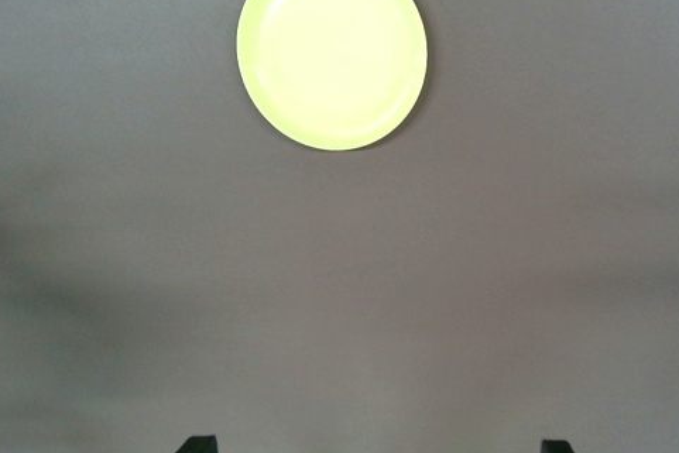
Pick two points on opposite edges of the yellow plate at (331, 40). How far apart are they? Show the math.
True size ≈ 18.4 cm
Edges: (237, 49), (427, 49)
Size in the image = 427 − 237 = 190 px
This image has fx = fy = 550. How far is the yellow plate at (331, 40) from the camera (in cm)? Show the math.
Depth = focal length × true size / size in the image = 550 × 18.4 / 190 = 53.3 cm
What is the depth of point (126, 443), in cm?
71.5
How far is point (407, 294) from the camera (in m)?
0.62
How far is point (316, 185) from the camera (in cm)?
58.7
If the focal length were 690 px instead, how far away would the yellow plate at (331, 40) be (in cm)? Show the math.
Depth = focal length × true size / size in the image = 690 × 18.4 / 190 = 66.8 cm
